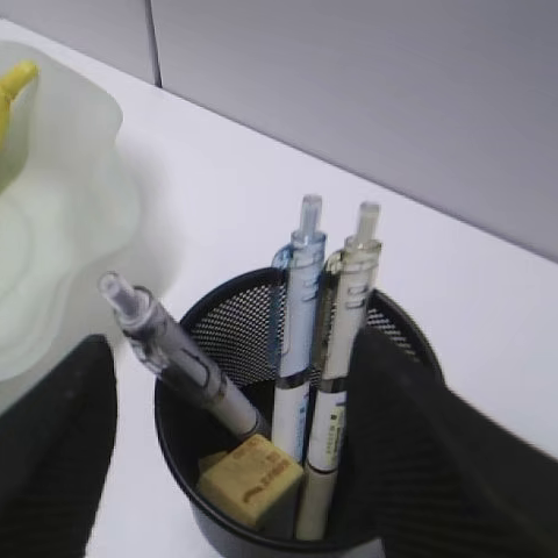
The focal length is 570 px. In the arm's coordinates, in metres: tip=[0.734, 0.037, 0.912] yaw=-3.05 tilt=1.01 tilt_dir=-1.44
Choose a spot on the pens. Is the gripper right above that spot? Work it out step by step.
Pens: pixel (300, 331)
Spot straight below the gripper: (243, 454)
Error right in the image ≈ 0.017 m
Error up in the image ≈ 0.024 m
Image right, in the arm's axes = (cos(yaw), sin(yaw)) = (cos(-3.05), sin(-3.05)) = (-0.996, -0.091)
Image up, in the arm's axes = (-sin(yaw), cos(yaw)) = (0.091, -0.996)
Move = error right × image right + error up × image up = 0.017 × (-0.996, -0.091) + 0.024 × (0.091, -0.996) = (-0.015, -0.025) m
Goal = tip + move = (0.734, 0.037) + (-0.015, -0.025) = (0.719, 0.012) m
Distance to move = √((-0.015)² + (-0.025)²) = 0.029 m
Lined up (within 0.02 m)? 0.029 ≥ 0.02, so no
